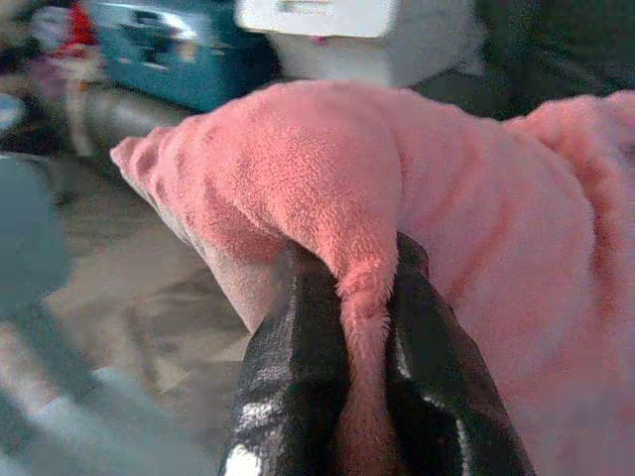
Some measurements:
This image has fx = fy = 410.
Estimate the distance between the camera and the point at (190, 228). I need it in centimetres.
10.4 centimetres

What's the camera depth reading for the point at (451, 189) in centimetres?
10.8 centimetres

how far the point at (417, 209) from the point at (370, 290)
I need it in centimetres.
4.3 centimetres

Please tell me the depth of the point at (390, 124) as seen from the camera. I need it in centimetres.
10.7 centimetres

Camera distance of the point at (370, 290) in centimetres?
6.5 centimetres

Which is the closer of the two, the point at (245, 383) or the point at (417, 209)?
the point at (245, 383)

